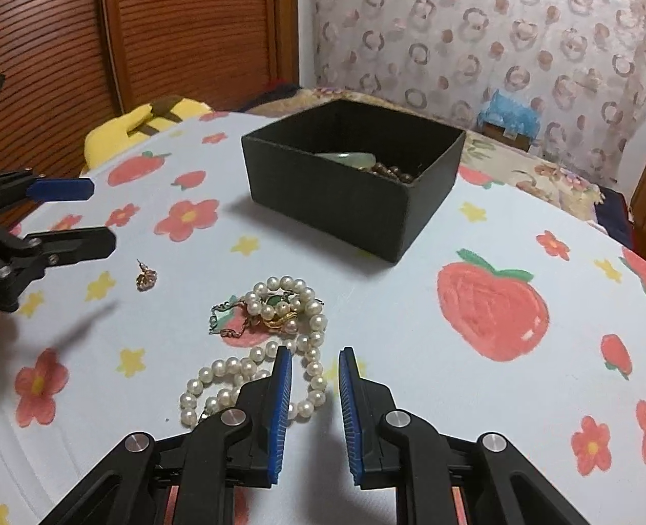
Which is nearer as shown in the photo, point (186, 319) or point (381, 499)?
point (381, 499)

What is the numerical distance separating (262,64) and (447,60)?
1190mm

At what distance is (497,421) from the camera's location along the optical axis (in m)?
0.12

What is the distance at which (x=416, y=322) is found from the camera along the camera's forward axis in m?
0.16

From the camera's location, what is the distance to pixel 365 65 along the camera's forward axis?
185.8 cm

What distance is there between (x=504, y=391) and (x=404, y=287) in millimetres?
83

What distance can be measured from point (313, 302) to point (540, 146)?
6.828 feet

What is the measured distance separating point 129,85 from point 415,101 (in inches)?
68.50

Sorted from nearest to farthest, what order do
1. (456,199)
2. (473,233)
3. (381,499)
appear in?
(381,499)
(473,233)
(456,199)

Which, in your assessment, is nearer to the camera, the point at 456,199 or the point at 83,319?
the point at 83,319

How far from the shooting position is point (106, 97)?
0.68 m

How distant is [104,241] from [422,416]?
183mm

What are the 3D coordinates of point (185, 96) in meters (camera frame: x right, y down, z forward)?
(-0.457, -0.570, 0.889)

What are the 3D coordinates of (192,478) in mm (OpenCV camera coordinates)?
(-27, 45, 51)

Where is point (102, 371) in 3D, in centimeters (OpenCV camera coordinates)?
(-12.3, 5.9, 13.7)

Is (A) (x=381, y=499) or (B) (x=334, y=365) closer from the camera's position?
(A) (x=381, y=499)

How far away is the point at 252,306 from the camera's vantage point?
157mm

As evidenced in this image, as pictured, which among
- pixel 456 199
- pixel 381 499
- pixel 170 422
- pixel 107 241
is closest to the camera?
pixel 381 499

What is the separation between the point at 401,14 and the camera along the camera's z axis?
1.49m

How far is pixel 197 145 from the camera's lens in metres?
0.35

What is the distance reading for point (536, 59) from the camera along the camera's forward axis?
1.24 m

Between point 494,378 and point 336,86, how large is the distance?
7.735 feet

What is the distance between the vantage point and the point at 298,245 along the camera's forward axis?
20.8cm
